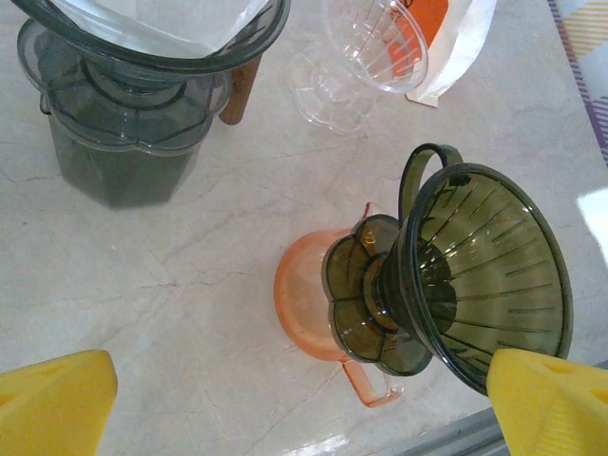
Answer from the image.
Does the cup seen at [302, 309] sit sideways between the dripper seen at [484, 275] and the image's right edge? No
If this image were shown on a transparent display and viewed from its front, is the dripper seen at [484, 275] to the left or right of the cup seen at [302, 309]? Right
